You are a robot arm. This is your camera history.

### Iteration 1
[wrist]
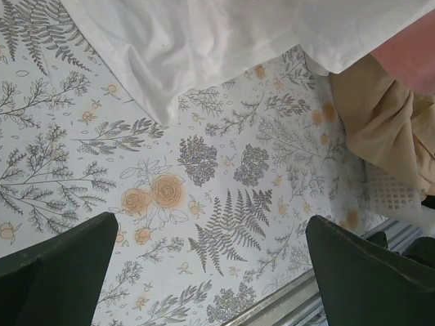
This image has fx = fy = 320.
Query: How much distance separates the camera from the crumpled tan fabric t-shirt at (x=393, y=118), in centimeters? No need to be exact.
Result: 52
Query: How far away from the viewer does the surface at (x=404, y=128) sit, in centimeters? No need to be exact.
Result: 52
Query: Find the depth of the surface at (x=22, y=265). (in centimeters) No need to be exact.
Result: 8

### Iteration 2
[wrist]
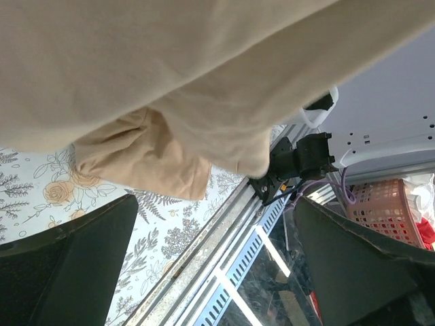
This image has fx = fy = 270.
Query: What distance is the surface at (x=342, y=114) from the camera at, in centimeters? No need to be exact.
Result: 80

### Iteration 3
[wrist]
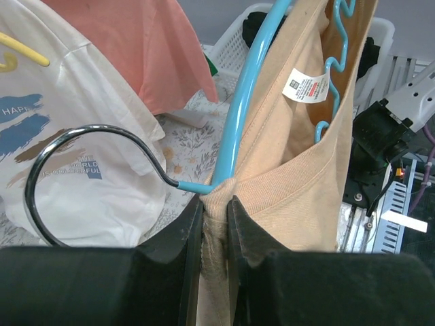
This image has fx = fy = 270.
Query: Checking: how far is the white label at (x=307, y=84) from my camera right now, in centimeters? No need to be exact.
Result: 20
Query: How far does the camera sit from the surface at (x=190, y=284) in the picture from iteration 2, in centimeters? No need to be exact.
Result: 41
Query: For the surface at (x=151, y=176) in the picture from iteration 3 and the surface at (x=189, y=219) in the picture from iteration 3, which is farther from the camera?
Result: surface at (x=151, y=176) in the picture from iteration 3
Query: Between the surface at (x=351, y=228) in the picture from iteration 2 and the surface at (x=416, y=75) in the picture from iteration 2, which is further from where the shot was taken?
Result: surface at (x=416, y=75) in the picture from iteration 2
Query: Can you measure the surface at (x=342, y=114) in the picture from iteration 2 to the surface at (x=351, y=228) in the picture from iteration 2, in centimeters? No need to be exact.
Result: 79
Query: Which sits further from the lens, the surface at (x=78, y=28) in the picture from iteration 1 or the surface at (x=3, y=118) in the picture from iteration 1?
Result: surface at (x=78, y=28) in the picture from iteration 1
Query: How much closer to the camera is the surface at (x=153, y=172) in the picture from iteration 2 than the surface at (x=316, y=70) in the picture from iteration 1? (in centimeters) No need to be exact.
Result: 15
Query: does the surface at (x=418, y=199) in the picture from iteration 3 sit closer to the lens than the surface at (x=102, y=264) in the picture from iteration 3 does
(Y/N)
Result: N.
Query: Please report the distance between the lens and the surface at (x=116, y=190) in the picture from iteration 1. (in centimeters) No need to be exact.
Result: 33
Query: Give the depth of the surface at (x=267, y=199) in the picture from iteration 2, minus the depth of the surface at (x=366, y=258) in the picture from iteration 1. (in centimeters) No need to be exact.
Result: 48
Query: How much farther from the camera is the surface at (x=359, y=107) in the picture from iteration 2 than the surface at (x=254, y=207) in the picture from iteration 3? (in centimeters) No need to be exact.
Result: 61
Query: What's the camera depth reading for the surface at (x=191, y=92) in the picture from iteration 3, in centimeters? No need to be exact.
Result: 53
